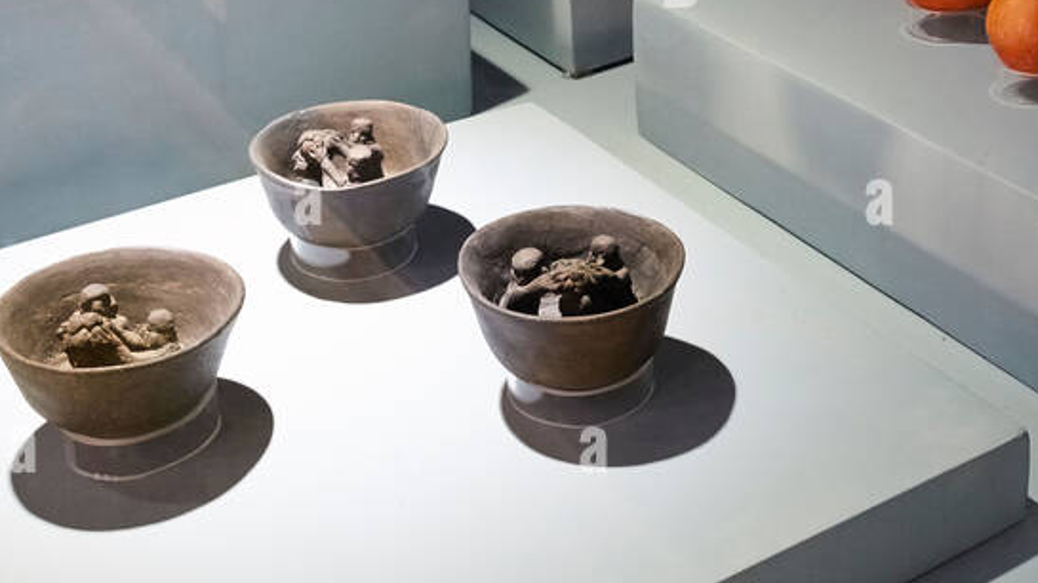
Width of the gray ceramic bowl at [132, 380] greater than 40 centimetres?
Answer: nope
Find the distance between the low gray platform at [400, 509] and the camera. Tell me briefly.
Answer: Approximately 141 centimetres.
